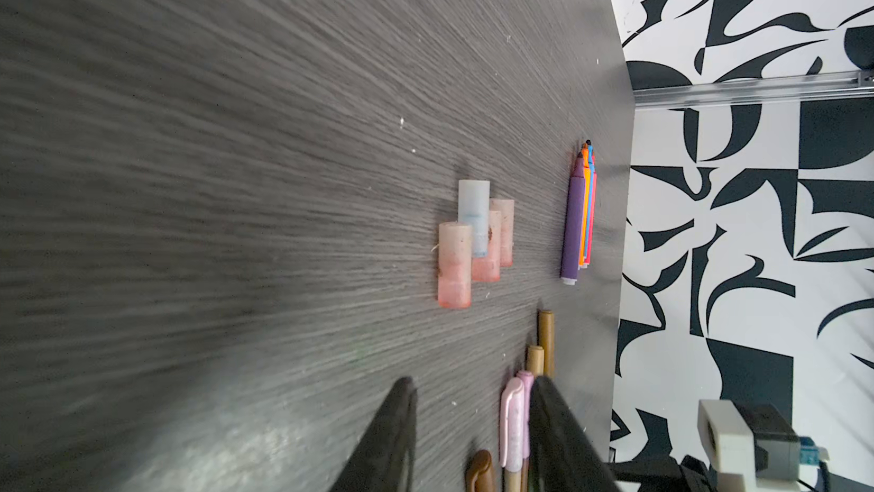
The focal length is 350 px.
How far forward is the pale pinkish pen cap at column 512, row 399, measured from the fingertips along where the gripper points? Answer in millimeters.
about 92 mm
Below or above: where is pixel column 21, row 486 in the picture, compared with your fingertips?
below
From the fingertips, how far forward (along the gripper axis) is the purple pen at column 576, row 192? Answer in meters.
about 0.256 m
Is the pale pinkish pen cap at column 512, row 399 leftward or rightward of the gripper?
right
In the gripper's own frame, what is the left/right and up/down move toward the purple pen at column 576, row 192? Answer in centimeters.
10.8 cm right, 6.7 cm down
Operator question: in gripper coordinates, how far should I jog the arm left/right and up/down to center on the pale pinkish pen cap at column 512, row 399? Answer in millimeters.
29 mm right, 130 mm down
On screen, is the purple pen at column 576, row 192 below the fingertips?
no
